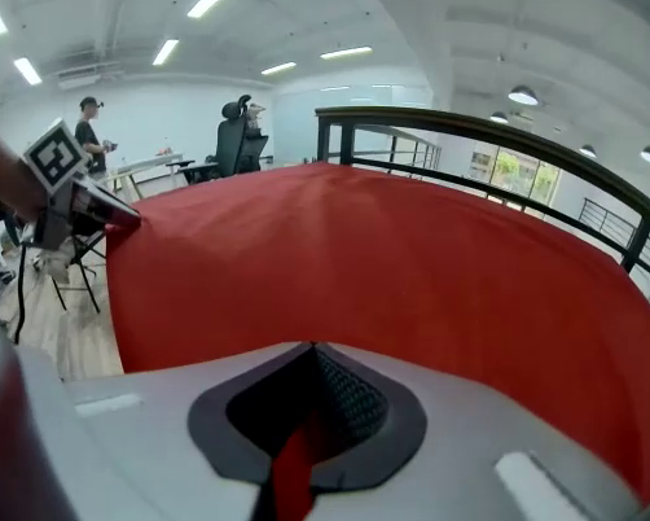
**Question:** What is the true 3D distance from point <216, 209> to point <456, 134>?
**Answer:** around 81.9 cm

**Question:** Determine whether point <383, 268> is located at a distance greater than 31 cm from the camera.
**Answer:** no

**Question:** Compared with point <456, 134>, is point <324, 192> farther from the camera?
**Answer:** no

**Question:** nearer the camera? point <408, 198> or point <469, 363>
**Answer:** point <469, 363>

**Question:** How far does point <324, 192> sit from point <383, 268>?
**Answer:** around 27.9 cm

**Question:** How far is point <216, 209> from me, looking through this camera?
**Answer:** around 30.6 cm

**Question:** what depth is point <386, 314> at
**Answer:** around 14.9 cm

